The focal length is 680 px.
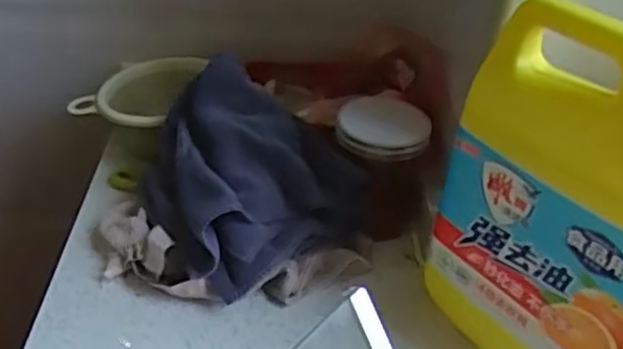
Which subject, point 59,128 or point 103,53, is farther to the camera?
point 59,128

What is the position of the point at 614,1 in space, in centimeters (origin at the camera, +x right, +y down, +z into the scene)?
(22.8, -13.1, 52.9)

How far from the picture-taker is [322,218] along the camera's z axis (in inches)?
23.52

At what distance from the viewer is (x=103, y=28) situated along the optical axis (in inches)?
30.92

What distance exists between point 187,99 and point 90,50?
0.788 ft

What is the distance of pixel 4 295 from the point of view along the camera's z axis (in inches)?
41.24

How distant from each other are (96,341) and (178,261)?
3.66 inches

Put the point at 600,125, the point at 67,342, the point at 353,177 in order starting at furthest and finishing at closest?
the point at 353,177 → the point at 67,342 → the point at 600,125

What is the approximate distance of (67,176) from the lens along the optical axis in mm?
922

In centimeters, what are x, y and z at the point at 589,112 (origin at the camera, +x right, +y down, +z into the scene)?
(16.9, -3.8, 42.7)

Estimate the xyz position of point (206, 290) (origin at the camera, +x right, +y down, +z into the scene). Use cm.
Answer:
(-8.5, 9.4, 55.3)

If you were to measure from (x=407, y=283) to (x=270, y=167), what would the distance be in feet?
0.54

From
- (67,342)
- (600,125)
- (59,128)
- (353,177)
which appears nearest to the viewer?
(600,125)

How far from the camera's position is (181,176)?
1.866 feet

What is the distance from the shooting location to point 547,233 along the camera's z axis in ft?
1.51

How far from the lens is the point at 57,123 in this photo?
2.881ft

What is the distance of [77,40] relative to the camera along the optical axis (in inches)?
30.91

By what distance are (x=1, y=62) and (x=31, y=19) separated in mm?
87

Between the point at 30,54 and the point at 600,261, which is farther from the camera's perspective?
the point at 30,54

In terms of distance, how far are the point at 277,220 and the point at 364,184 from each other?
0.08 meters

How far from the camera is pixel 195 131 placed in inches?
24.07

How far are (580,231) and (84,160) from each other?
674 millimetres

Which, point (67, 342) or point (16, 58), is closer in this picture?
point (67, 342)
